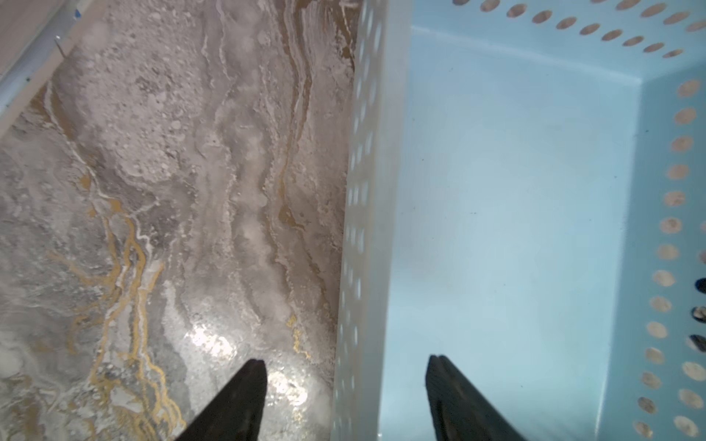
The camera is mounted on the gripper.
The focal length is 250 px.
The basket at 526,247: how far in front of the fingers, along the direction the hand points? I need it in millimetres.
69 mm in the pointing direction.
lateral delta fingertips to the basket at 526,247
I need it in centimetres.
11.1 cm to the right.
